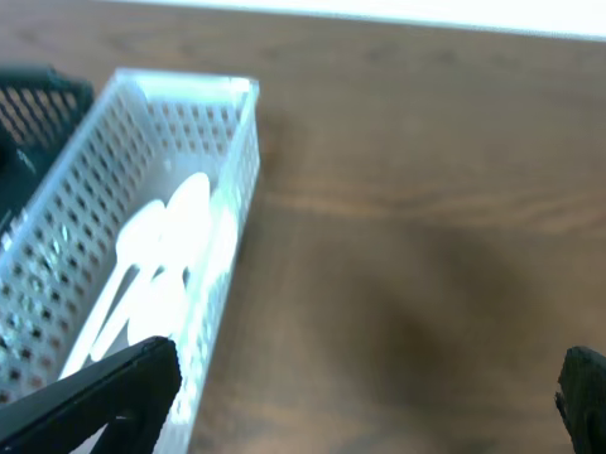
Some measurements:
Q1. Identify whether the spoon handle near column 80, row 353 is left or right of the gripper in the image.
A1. From what I can see, left.

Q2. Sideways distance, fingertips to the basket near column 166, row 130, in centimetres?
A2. 19.1 cm to the left.

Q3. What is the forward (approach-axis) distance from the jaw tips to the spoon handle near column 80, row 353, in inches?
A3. Still 6.2 in.

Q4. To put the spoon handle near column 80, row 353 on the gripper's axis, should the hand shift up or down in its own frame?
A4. Move the gripper down.

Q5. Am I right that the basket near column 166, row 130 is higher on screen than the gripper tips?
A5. Yes.

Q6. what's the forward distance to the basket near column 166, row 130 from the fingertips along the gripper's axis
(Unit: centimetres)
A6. Something like 31.3 cm.

